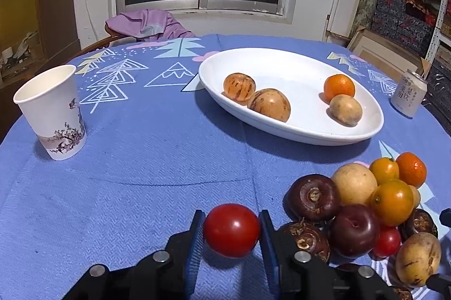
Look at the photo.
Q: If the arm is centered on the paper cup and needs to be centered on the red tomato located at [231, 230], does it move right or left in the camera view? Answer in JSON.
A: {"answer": "right"}
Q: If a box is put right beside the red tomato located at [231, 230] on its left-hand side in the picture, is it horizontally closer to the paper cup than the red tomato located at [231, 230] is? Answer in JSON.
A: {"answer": "yes"}
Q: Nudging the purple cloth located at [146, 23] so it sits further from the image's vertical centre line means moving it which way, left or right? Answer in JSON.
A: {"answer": "left"}
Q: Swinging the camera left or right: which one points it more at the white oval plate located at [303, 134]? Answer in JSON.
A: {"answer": "right"}
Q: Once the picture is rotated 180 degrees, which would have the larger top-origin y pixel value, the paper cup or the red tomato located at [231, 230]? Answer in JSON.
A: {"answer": "the paper cup"}
